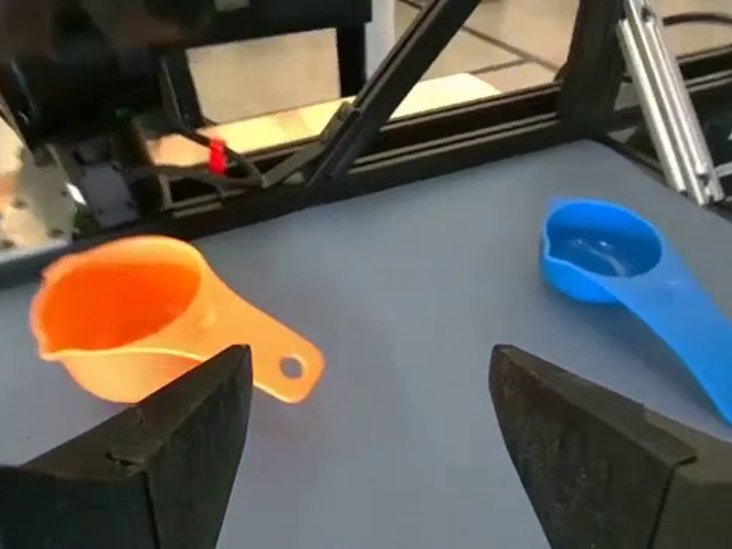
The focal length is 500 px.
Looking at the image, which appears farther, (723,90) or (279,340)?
(723,90)

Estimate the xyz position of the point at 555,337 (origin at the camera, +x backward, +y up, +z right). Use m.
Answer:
(-0.253, -0.032, 0.094)

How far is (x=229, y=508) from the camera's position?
19.0 centimetres

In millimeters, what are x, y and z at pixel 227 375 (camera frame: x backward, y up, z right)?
(-86, -18, -25)

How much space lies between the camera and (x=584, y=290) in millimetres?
259

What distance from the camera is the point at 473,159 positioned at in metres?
0.378

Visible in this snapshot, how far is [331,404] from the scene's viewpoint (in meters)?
0.226

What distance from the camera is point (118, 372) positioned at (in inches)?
7.98

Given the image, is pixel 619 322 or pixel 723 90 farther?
pixel 723 90

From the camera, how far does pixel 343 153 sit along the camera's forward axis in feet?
1.104

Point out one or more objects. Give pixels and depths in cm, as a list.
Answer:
- dark blue measuring cup [647, 301]: 23.8 cm

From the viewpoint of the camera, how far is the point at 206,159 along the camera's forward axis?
0.362 m

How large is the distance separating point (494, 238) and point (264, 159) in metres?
0.178

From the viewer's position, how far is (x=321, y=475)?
0.201 meters

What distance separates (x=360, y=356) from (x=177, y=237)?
157mm

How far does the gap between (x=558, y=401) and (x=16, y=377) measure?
267mm

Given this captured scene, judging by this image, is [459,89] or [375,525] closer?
[375,525]

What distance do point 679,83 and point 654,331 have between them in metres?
0.210
